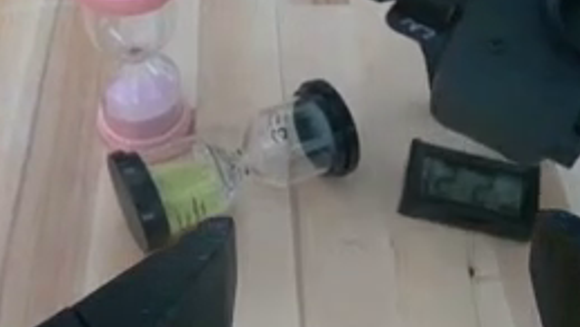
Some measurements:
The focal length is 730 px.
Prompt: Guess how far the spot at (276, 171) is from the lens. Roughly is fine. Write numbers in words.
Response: thirty-four centimetres

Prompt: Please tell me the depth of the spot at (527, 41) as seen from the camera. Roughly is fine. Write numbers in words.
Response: twenty-four centimetres

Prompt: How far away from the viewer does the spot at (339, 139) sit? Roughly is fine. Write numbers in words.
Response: thirty-two centimetres

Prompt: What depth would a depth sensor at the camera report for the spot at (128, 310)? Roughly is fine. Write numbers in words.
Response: seven centimetres

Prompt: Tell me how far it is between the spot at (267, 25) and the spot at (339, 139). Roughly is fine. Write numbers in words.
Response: eleven centimetres

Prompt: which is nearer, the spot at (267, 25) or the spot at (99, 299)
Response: the spot at (99, 299)

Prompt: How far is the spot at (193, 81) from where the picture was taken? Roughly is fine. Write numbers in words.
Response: thirty-eight centimetres

